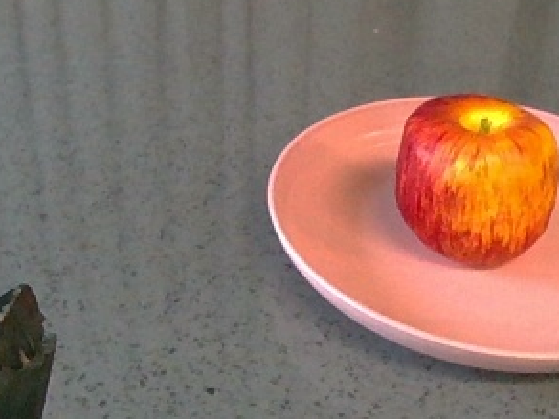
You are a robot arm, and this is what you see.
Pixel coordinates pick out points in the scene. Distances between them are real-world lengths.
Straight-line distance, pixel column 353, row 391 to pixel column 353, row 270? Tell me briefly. I get 0.063 m.
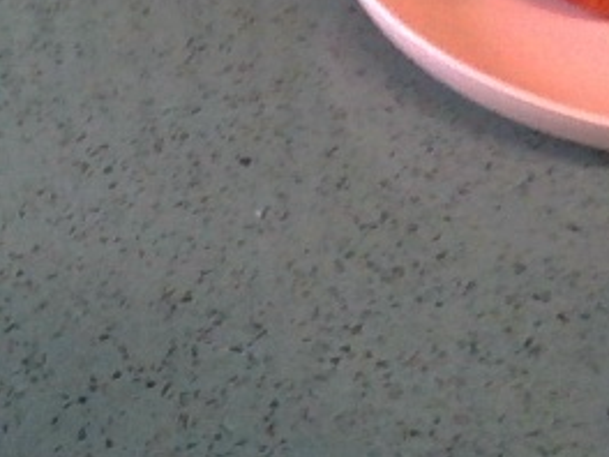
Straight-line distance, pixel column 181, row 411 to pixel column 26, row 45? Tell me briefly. I get 0.145 m.
